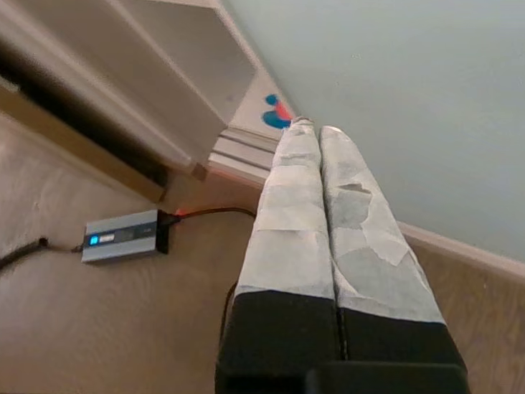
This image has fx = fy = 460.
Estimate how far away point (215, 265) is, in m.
1.080
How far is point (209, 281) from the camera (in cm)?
106.9
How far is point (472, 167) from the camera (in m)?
0.530
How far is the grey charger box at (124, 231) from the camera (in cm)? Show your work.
True size ≈ 10.6 cm
Opposite edges: (123, 216), (128, 257)
Size in pixels = sqrt((128 - 123)^2 + (257 - 216)^2) = 41 px
Depth = focal length * true size / size in pixels = 460 * 10.6 / 41 = 118.9 cm
